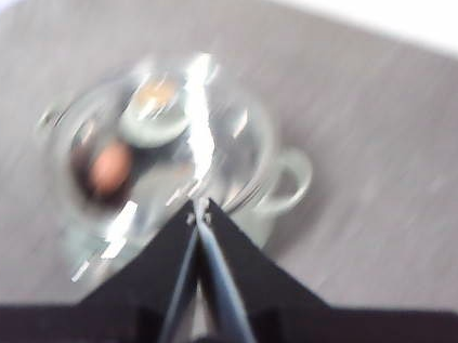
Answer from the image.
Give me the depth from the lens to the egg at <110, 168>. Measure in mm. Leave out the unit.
540

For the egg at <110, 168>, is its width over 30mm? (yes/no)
yes

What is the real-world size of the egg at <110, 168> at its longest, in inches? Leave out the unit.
2.4

